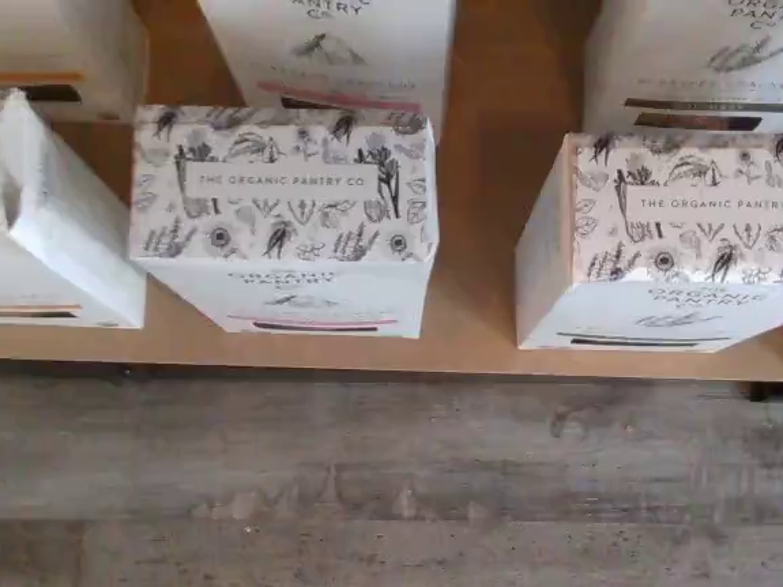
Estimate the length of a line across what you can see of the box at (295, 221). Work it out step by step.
Actual size: about 12.2 cm
Endpoints: (133, 216), (437, 226)
Size in pixels = sqrt((437 - 133)^2 + (226 - 216)^2) = 304 px
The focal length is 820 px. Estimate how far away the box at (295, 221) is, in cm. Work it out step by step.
Depth = focal length * actual size / size in pixels = 820 * 12.2 / 304 = 32.9 cm
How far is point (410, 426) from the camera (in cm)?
56.7
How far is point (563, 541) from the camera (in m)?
0.553
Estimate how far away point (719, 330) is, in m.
0.415
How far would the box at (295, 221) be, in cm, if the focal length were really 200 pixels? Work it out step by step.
Depth = focal length * actual size / size in pixels = 200 * 12.2 / 304 = 8.0 cm
